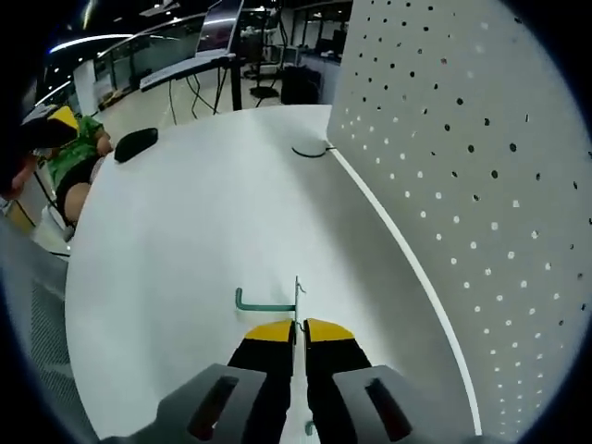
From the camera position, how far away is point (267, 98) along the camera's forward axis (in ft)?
7.662

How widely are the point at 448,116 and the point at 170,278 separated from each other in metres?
0.267

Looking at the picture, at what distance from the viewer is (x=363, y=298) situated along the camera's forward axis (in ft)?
0.512

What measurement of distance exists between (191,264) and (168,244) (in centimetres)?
3.6

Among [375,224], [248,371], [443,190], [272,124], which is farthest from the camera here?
[272,124]

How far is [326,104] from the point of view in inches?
75.34

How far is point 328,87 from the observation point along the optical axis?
69.46 inches

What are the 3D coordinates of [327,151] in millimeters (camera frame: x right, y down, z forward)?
(43, -116, 275)

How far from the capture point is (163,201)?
0.191m

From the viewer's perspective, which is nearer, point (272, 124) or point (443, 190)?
point (443, 190)

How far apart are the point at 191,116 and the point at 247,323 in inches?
107.99

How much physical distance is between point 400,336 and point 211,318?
0.525ft

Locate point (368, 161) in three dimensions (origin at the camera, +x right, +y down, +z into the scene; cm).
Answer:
(8.0, -7.8, 20.7)

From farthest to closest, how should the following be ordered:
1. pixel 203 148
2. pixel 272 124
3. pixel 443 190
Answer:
pixel 272 124 > pixel 203 148 > pixel 443 190

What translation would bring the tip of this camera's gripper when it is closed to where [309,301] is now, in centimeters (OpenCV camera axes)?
(-0.3, 0.3, 2.3)

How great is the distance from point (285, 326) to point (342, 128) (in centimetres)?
24.1

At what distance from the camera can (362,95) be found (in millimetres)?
175

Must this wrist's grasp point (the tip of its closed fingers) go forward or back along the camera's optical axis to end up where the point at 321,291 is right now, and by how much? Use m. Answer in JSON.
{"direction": "forward", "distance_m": 0.029}

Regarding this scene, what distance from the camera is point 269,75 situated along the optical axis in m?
3.092

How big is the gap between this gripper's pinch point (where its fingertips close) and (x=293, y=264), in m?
0.050

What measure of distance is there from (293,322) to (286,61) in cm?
495.2

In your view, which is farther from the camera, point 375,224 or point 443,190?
point 375,224

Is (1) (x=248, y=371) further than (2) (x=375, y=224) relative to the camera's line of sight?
No

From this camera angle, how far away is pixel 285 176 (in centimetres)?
23.2

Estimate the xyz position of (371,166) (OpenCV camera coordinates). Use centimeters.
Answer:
(8.3, -7.1, 20.6)

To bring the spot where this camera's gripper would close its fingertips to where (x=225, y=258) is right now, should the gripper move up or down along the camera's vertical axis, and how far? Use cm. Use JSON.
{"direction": "up", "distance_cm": 2.9}

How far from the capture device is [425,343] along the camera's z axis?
131 mm
